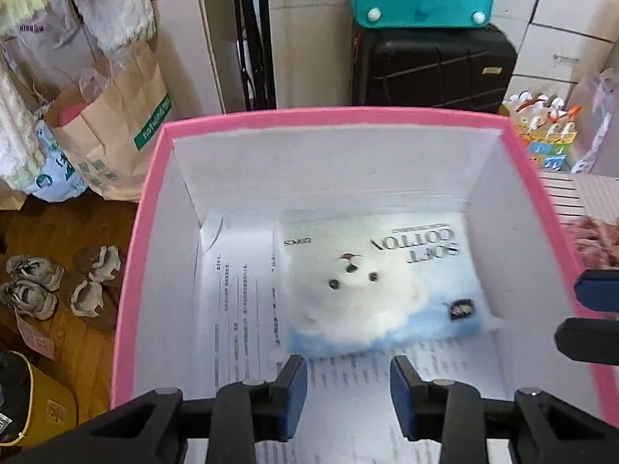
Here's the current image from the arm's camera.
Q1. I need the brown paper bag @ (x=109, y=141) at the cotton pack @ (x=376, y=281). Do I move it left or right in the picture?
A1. right

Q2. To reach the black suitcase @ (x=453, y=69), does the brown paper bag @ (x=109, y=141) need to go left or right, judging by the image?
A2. right

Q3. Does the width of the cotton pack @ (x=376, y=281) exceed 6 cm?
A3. yes

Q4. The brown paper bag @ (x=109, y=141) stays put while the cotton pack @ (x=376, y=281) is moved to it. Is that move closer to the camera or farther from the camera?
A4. farther

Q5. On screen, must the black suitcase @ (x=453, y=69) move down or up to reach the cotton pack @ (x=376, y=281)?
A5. down

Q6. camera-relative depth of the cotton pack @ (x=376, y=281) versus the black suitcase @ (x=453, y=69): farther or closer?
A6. closer

